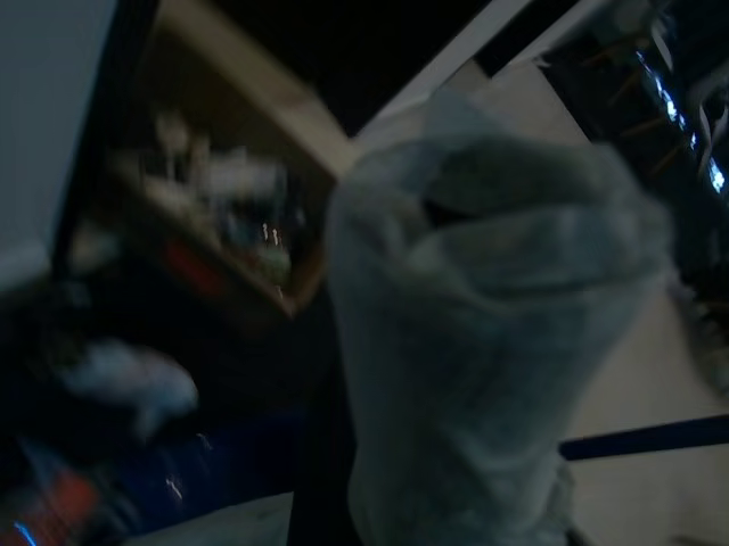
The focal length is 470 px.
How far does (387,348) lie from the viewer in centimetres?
7.0

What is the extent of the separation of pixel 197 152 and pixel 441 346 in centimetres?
73.3

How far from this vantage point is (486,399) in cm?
7.5

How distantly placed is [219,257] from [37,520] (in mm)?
339

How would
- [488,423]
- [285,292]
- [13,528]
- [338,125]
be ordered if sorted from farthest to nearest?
1. [338,125]
2. [285,292]
3. [13,528]
4. [488,423]

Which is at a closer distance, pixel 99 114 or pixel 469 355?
pixel 469 355

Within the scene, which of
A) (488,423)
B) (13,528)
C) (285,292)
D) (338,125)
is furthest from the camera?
(338,125)

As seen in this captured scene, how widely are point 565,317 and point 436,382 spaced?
2.6 cm

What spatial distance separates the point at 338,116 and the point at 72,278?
0.666 meters

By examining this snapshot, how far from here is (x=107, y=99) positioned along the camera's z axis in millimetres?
341

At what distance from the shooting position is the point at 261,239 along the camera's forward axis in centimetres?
69.9

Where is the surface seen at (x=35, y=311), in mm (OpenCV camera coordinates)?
(-394, 50, 543)

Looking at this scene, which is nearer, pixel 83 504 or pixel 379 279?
pixel 379 279

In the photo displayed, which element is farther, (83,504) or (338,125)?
(338,125)

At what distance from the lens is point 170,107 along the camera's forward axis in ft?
2.456

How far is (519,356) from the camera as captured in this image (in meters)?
0.078

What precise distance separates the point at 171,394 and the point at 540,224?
580 mm

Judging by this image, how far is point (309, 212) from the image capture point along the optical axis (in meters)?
0.801

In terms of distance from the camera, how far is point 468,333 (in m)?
0.078

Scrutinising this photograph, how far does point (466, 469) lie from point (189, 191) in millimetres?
656

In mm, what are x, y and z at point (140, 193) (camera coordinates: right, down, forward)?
(-269, -89, 543)

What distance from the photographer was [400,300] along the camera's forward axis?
8.3cm

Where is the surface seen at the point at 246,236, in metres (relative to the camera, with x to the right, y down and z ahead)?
(-0.179, -0.049, 0.683)
